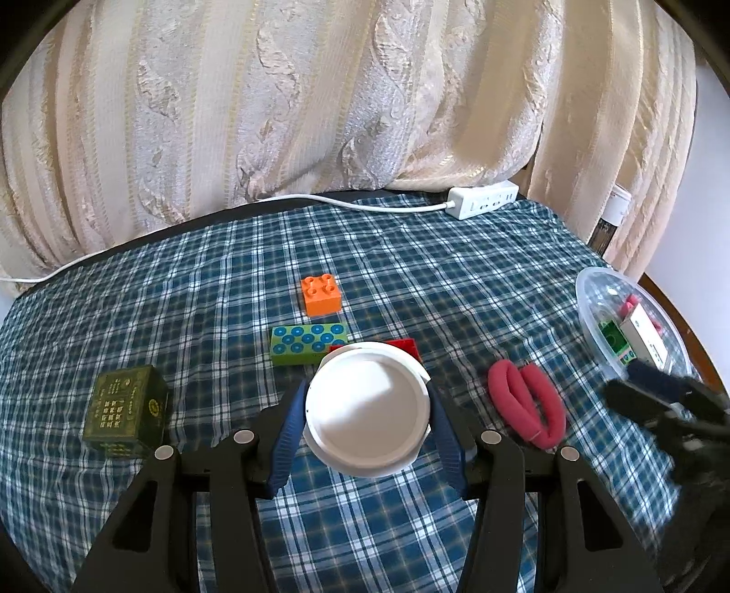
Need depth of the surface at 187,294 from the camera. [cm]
It's about 26 centimeters away.

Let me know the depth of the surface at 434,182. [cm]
That's 40 centimeters.

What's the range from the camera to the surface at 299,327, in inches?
I'd say 9 inches.

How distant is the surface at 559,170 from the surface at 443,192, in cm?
It comes to 34 centimeters.

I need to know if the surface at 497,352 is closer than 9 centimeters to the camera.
No.

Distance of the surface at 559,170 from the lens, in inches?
Maybe 19 inches.

